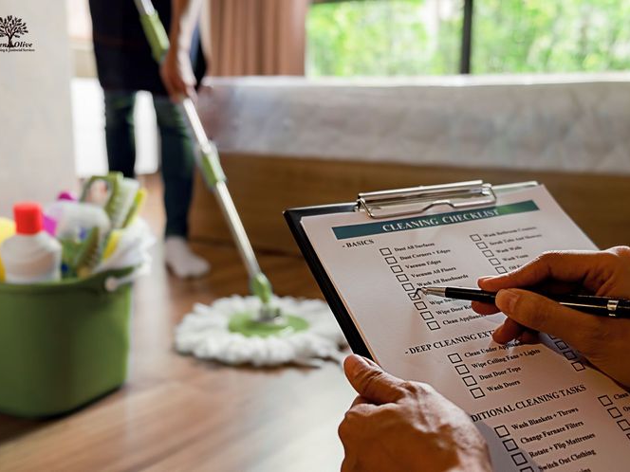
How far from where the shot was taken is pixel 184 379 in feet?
3.70

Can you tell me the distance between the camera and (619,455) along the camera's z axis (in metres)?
0.50

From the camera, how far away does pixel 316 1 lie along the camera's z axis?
4121mm

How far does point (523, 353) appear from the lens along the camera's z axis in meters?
0.55

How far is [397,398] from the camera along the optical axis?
45cm

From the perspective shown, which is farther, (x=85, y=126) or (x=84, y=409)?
(x=85, y=126)

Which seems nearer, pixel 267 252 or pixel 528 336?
pixel 528 336

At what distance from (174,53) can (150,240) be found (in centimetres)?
65

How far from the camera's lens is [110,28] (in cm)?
147

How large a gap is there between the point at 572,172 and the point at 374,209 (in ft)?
3.82

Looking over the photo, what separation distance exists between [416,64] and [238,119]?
2.20 m

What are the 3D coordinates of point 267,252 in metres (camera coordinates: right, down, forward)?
(-0.16, 0.05, 2.12)

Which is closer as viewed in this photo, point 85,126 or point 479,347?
point 479,347

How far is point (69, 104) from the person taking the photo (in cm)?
107

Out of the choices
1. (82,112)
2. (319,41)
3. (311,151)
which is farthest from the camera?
(319,41)

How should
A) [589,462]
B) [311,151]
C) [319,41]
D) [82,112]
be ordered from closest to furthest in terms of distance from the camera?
[589,462], [311,151], [82,112], [319,41]

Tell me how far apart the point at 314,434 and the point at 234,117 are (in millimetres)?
1433

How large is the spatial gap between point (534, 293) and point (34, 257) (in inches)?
26.4

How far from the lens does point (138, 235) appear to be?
1.01 meters

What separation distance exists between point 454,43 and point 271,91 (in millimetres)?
2079

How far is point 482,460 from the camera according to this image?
41 centimetres

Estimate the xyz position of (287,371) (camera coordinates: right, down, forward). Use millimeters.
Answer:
(-51, 246, 1179)

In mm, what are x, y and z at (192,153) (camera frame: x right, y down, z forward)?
(-362, -244, 1907)
